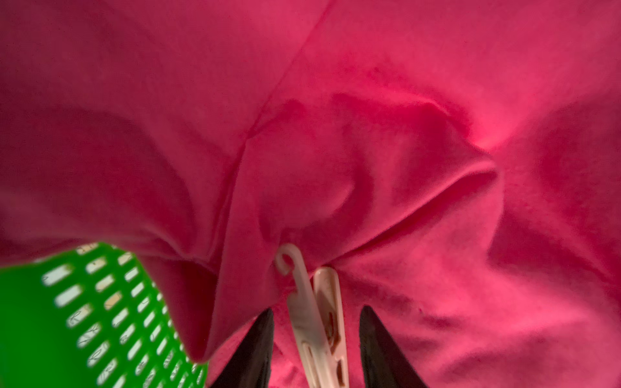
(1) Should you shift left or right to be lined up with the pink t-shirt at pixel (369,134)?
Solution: right
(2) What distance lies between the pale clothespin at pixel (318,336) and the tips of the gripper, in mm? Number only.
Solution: 8
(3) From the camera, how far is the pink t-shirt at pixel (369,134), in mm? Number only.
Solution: 81
